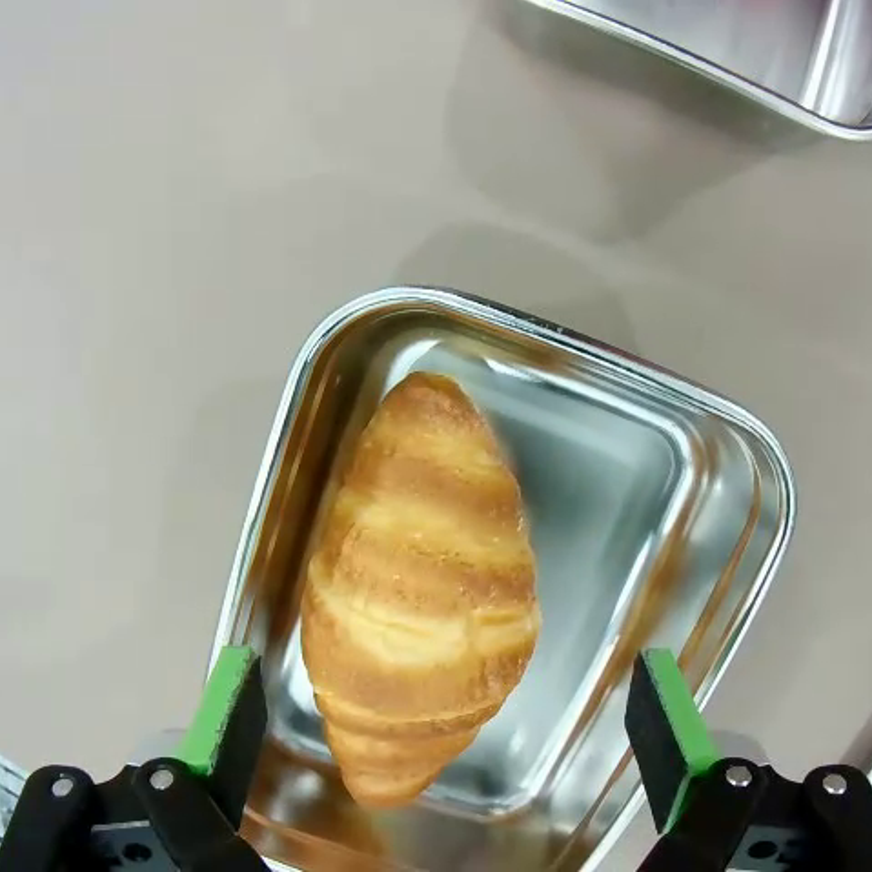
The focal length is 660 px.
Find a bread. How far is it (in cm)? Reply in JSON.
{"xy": [421, 581], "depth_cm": 16.9}
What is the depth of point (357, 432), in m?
0.198
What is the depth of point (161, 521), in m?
0.218
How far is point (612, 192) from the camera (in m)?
0.184
